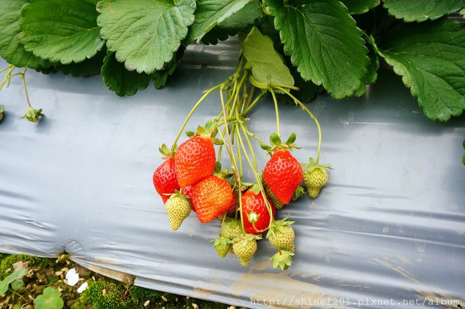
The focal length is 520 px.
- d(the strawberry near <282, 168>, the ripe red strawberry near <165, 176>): 9 cm.
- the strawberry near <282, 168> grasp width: 3 cm.
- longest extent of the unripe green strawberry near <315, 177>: 3 cm.
